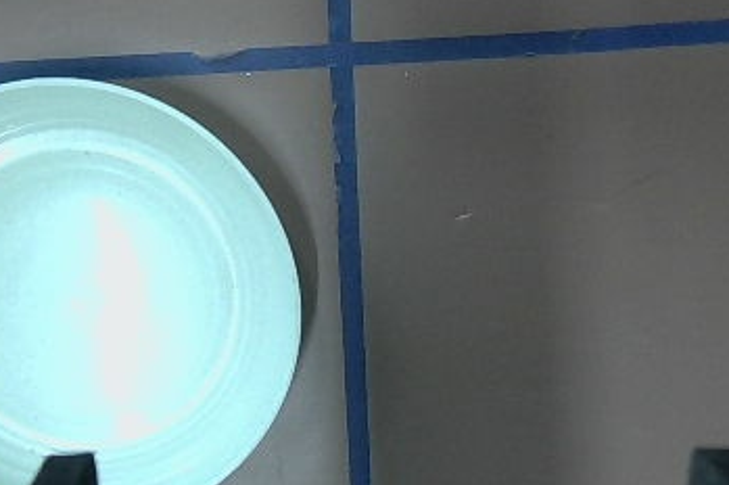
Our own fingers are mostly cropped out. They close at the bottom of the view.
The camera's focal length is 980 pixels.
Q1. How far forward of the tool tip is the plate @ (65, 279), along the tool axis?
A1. 27 centimetres

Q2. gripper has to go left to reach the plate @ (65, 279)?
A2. Yes

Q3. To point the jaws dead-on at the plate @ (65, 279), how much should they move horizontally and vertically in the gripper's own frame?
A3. Left by 13 centimetres; down by 4 centimetres

